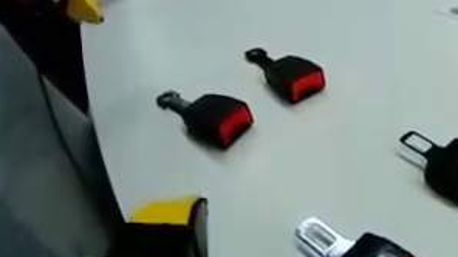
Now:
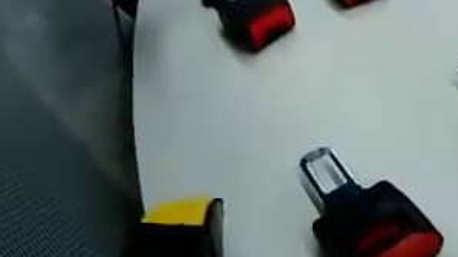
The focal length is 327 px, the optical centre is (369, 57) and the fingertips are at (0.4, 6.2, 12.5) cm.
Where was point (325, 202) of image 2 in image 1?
out of view
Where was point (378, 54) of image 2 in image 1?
[329, 140]
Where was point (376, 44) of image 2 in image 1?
[326, 131]
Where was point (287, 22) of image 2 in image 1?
[247, 121]
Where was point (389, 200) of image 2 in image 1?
[374, 244]
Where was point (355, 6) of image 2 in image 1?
[300, 101]
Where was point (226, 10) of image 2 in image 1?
[188, 112]
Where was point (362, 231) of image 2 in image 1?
out of view
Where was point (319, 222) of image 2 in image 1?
out of view
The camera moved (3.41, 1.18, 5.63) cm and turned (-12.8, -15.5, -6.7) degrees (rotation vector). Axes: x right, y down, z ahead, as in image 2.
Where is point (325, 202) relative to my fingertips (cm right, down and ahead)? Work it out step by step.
Match in image 1: out of view, so can't triangulate
Depth by eye ≈ 15.6 cm
Right of the camera ≈ -2.2 cm
Down from the camera ≈ 7.5 cm
Offset = (right, down, depth) - fingertips = (-2.2, 7.5, 15.6) - (0.4, 6.2, 12.5) = (-2.6, 1.3, 3.1) cm
Between the fingers? no
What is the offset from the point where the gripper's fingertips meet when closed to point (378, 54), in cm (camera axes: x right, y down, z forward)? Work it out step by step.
Match in image 1: (329, 140)
Lens distortion: small
With the camera's turn undone = (329, 140) rotated by (12.8, 15.5, 6.7) degrees = (413, 65)
Shift in x = 413 - 378 = 35 px
Pixels from centre = 413 - 369 = 44 px
Depth = (focal length * move right - pixels from centre * move ahead) / shift = (327 * 3.41 - 44 * 5.63) / 35 = (1115.07 - 247.72) / 35 = 867.35 / 35 = 24.8 cm
Right of the camera = (x - centre x) * depth / focal length = (378 - 369) * 24.8 / 327 = 0.7 cm
Down from the camera = (y - centre y) * depth / focal length = (54 - 57) * 24.8 / 327 = -0.2 cm
Offset = (right, down, depth) - fingertips = (0.7, -0.2, 24.8) - (0.4, 6.2, 12.5) = (0.3, -6.4, 12.3) cm
Between the fingers? no
